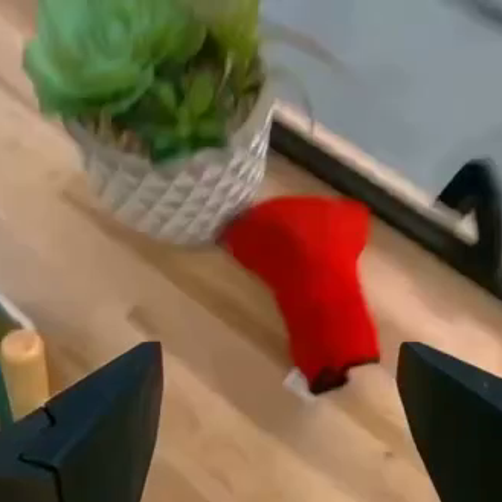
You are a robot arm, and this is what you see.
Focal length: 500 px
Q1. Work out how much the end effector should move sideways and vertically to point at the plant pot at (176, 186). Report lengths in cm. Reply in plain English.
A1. 4.9 centimetres to the left and 0.2 centimetres up, then it's aligned.

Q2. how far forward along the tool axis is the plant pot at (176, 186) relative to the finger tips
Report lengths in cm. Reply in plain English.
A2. Still 19.4 centimetres.

